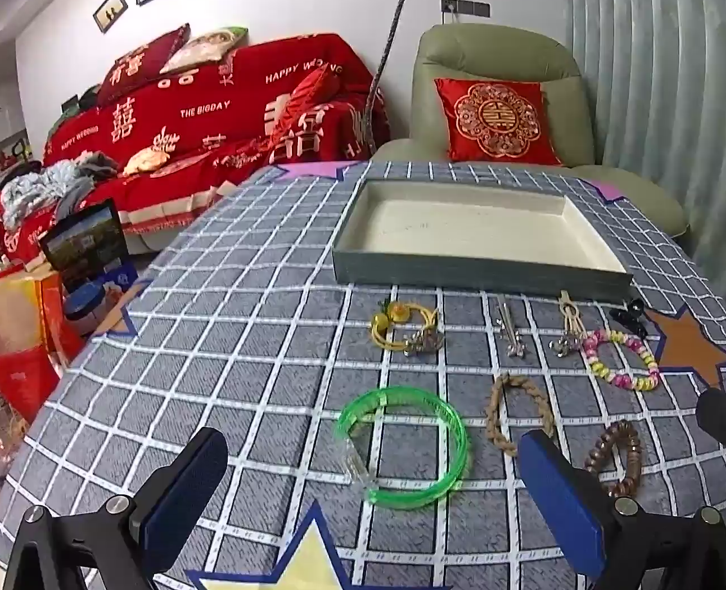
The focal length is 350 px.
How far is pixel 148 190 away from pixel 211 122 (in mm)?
574

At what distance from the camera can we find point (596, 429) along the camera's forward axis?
0.18 m

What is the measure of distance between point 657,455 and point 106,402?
1.368 ft

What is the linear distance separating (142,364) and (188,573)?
0.603 feet

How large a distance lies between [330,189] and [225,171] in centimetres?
77.6

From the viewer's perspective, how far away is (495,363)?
0.766 ft

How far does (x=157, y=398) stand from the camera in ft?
0.73

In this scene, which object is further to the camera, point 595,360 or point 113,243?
point 113,243

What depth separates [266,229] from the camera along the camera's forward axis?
1.426ft

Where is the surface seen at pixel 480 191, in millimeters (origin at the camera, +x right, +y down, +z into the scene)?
(160, -146, 446)

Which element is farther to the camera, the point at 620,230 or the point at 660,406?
the point at 620,230

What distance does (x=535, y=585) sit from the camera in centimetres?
11.0

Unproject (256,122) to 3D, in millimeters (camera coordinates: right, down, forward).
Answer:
(-518, -854, 1503)

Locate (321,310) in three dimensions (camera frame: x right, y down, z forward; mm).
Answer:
(-35, 13, 293)

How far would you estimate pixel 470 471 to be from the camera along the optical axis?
170 mm

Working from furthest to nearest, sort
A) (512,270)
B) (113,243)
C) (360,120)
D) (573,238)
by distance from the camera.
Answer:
(360,120) > (113,243) > (573,238) > (512,270)

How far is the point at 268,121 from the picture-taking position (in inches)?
58.53

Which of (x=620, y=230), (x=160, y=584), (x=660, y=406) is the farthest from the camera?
(x=620, y=230)

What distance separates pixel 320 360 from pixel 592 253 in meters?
0.33

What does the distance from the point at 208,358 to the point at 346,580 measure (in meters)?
0.19

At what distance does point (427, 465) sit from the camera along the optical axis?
0.18m

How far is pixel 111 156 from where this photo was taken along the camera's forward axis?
1633 millimetres

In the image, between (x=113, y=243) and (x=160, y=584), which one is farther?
(x=113, y=243)
